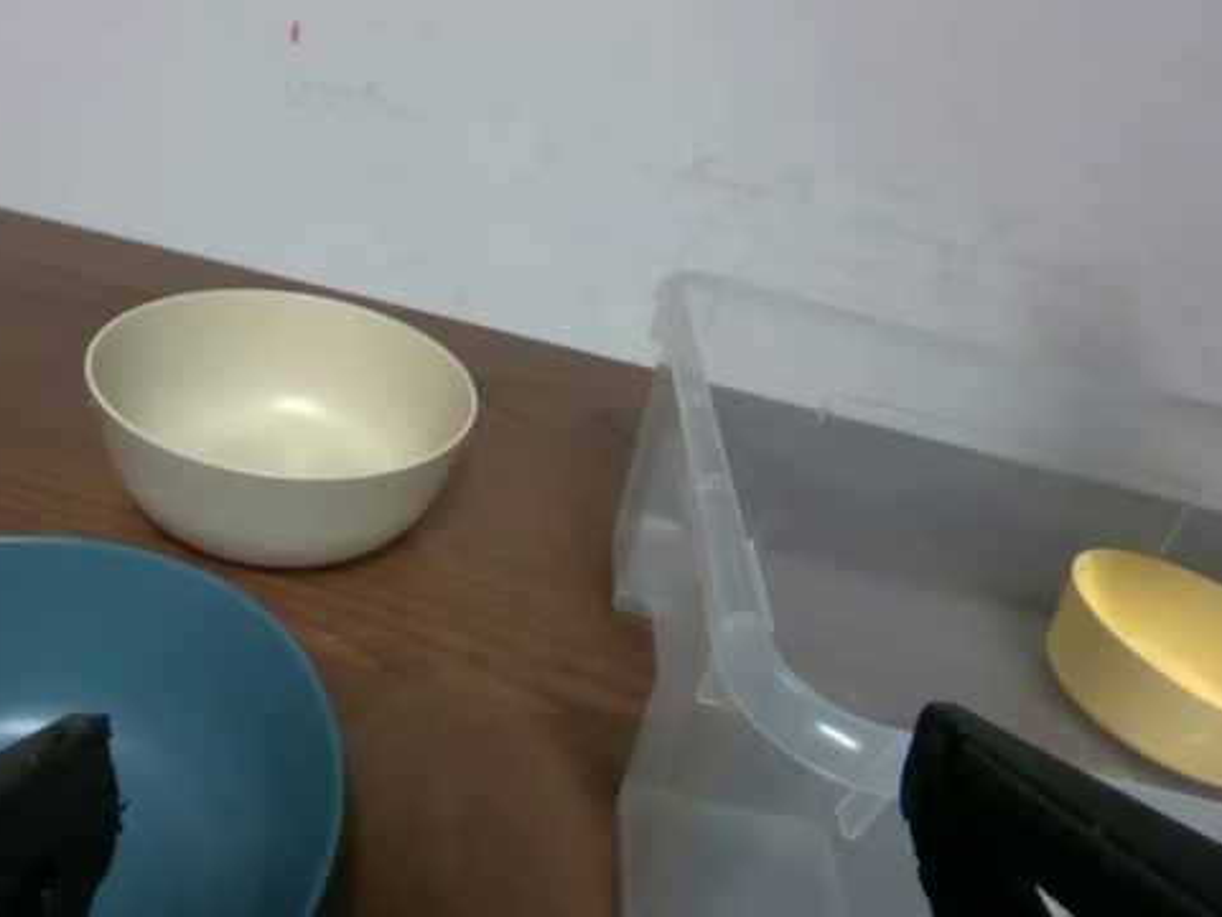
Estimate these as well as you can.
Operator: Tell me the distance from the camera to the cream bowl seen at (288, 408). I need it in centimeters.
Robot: 43.9 cm
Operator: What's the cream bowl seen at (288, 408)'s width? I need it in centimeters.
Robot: 14.8 cm
